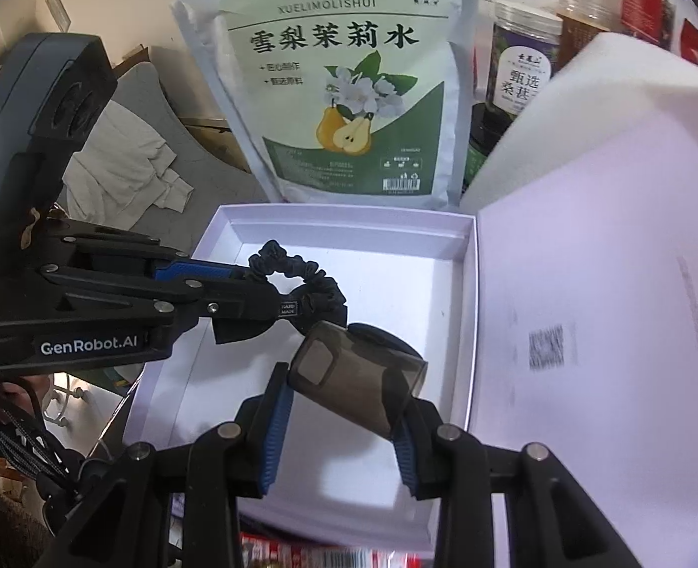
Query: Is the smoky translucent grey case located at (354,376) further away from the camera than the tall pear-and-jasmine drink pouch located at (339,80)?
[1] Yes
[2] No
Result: [2] No
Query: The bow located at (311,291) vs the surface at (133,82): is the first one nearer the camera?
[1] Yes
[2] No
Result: [1] Yes
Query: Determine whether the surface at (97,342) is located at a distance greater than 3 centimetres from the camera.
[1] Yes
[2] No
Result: [1] Yes
